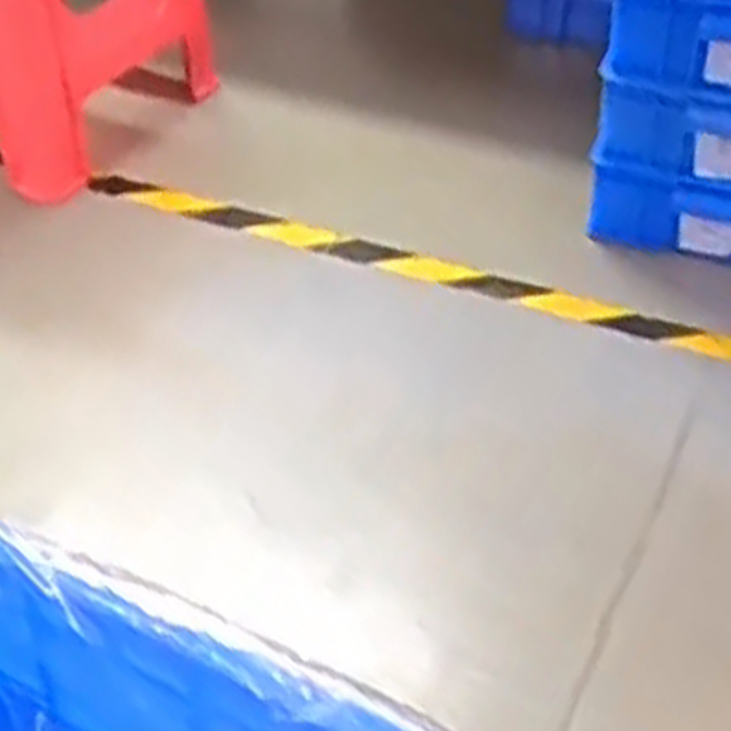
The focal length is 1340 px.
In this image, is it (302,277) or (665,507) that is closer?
(665,507)

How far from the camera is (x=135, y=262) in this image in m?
1.437

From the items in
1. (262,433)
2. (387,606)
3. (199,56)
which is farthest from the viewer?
(199,56)

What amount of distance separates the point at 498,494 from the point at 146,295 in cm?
42.9

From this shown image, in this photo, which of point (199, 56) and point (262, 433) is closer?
point (262, 433)

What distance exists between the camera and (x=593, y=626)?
1211mm

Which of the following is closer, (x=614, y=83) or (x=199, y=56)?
(x=614, y=83)

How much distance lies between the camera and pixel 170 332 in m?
1.378

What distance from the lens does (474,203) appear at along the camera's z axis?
144.7 cm

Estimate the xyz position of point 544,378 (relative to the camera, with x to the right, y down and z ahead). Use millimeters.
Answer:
(176, 13, 1320)

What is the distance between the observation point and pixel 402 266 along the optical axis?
1.440 metres

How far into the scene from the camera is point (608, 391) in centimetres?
131.4

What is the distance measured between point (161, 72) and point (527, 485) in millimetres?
779

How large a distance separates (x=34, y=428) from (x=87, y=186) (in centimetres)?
33.2

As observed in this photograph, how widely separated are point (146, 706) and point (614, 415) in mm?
776

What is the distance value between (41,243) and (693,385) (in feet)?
2.358

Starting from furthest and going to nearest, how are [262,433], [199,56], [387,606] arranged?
[199,56], [262,433], [387,606]

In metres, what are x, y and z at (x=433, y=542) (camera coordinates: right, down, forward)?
(0.063, 0.162, 1.235)

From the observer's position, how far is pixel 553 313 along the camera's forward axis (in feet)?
4.588

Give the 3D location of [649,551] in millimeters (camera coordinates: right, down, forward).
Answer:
(258, 169, 1223)

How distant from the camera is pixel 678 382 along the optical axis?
1312mm

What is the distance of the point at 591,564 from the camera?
1.223 m

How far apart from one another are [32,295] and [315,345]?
0.314 m
